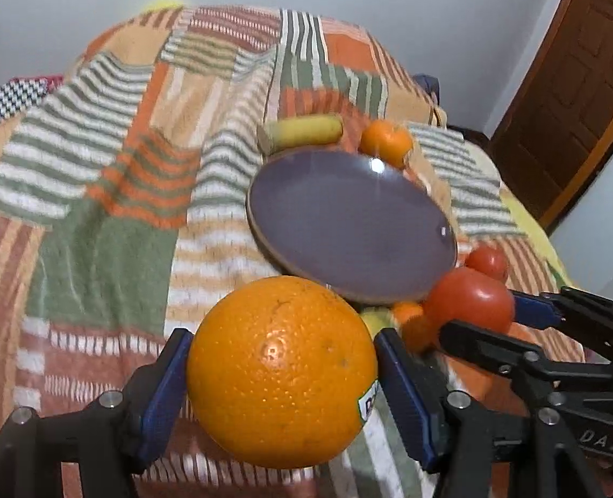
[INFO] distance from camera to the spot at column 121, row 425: 0.06 m
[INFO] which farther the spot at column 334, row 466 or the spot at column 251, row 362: the spot at column 334, row 466
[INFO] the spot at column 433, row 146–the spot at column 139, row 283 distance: 0.43 m
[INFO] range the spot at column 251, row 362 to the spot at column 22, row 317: 0.18 m
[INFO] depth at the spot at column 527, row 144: 1.73 m
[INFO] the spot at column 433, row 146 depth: 0.45 m
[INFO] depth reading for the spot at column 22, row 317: 0.15 m
